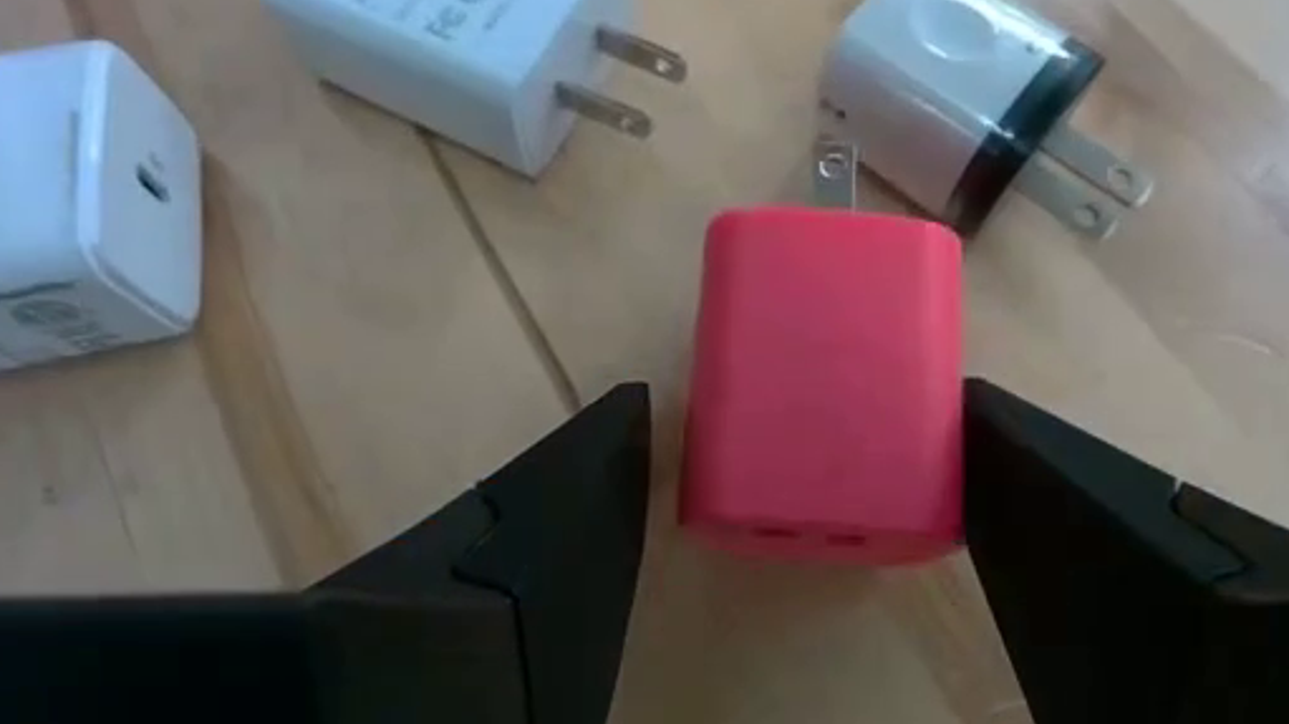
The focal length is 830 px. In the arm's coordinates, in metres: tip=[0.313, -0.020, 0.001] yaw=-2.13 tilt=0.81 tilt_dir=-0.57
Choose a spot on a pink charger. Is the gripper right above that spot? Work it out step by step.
Pink charger: at (826, 384)
Going straight down, the gripper lands at: (824, 431)
Error right in the image ≈ -0.002 m
Error up in the image ≈ 0.001 m
Image right, in the arm's axes = (cos(yaw), sin(yaw)) = (cos(-2.13), sin(-2.13)) = (-0.531, -0.848)
Image up, in the arm's axes = (-sin(yaw), cos(yaw)) = (0.848, -0.531)
Move = error right × image right + error up × image up = -0.002 × (-0.531, -0.848) + 0.001 × (0.848, -0.531) = (0.002, 0.001) m
New position = tip + move = (0.313, -0.020) + (0.002, 0.001) = (0.315, -0.019) m
Distance to move = √(0.002² + 0.001²) = 0.002 m
Lined up (within 0.02 m)? 0.002 < 0.02, so yes
